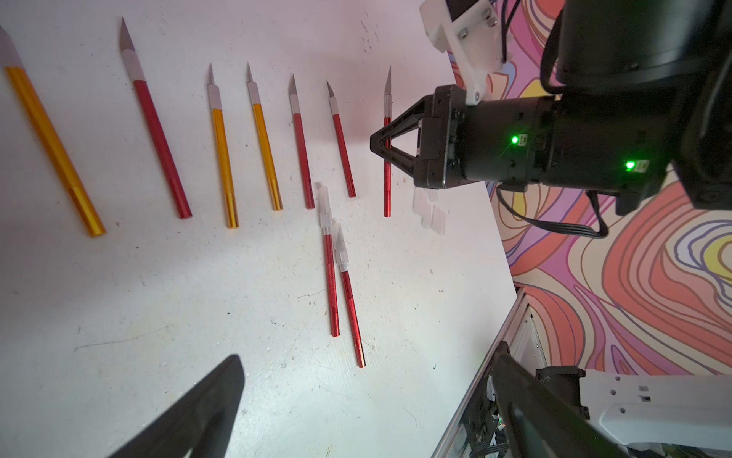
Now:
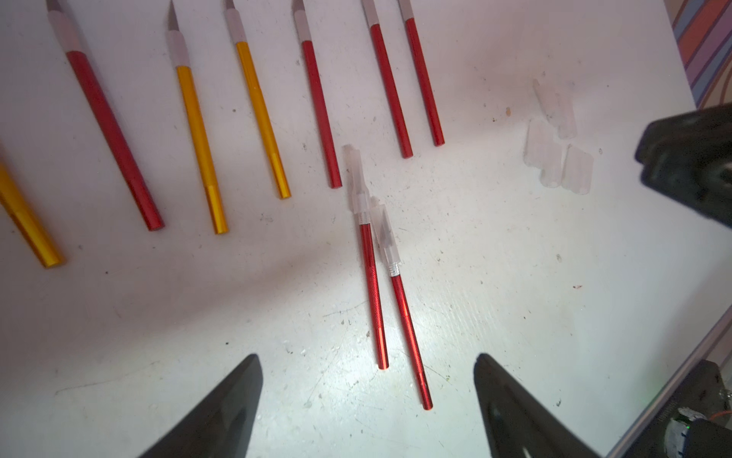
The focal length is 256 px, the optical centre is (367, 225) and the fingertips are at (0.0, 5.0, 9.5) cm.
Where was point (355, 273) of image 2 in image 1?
[319, 268]
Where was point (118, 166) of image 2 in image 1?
[161, 166]
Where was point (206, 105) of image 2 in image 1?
[229, 137]
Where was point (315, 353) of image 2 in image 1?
[290, 325]
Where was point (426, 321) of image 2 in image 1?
[361, 306]
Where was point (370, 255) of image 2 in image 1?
[330, 256]
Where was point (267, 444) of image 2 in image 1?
[252, 396]
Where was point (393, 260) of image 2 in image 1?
[344, 261]
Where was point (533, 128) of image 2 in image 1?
[417, 192]
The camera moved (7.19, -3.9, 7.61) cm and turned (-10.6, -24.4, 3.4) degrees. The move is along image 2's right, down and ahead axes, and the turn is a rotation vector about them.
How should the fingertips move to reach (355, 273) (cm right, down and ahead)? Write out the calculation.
Same point in image 1: (319, 268)
Lens distortion: small
Corrected for the turn = (319, 268) rotated by (10.6, 24.4, -3.4) degrees = (431, 219)
Parallax in x = 431 - 355 = 76 px
Pixels from centre = 431 - 367 = 64 px
Depth = (focal length * move right - pixels from centre * move ahead) / parallax = (256 * 7.19 - 64 * 7.61) / 76 = (1840.64 - 487.04) / 76 = 1353.6 / 76 = 17.8 cm
Right of the camera = (x - centre x) * depth / focal length = (355 - 367) * 17.8 / 256 = -0.8 cm
Down from the camera = (y - centre y) * depth / focal length = (273 - 225) * 17.8 / 256 = 3.3 cm
Offset = (right, down, depth) - fingertips = (-0.8, 3.3, 17.8) - (0.0, 5.0, 9.5) = (-0.8, -1.7, 8.3) cm
If I closed now, would that point be between the fingertips? no
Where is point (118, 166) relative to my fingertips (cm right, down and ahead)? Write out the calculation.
Same point in image 1: (161, 166)
Lens distortion: small
Corrected for the turn = (161, 166) rotated by (10.6, 24.4, -3.4) degrees = (292, 139)
Parallax in x = 292 - 118 = 174 px
Pixels from centre = 292 - 367 = -75 px
Depth = (focal length * move right - pixels from centre * move ahead) / parallax = (256 * 7.19 - (-75) * 7.61) / 174 = (1840.64 - (-570.75)) / 174 = 2411.39 / 174 = 13.9 cm
Right of the camera ≈ -13.6 cm
Down from the camera ≈ -3.0 cm
Offset = (right, down, depth) - fingertips = (-13.6, -3.0, 13.9) - (0.0, 5.0, 9.5) = (-13.6, -8.0, 4.4) cm
If I closed now, would that point be between the fingertips? no
